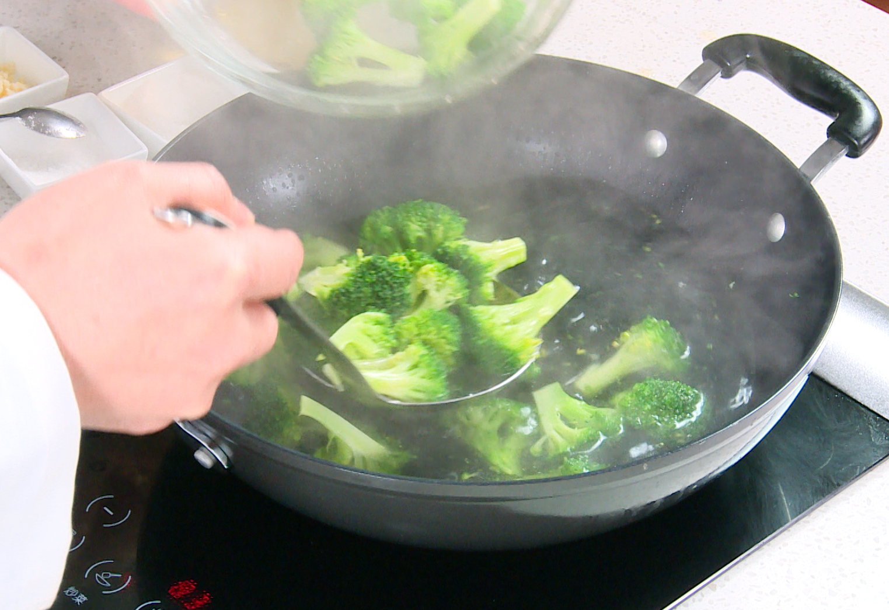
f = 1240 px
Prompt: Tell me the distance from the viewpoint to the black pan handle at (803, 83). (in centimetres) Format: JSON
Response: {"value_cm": 56.6}

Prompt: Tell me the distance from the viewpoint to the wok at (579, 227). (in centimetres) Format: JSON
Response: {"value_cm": 62.0}

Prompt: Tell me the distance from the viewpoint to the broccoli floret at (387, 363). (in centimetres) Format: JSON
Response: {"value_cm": 54.1}

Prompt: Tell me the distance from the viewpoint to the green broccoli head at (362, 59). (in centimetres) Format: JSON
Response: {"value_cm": 54.8}

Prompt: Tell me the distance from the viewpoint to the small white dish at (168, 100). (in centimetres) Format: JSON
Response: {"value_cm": 65.3}

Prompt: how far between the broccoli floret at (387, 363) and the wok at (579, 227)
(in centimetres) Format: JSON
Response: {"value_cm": 13.7}

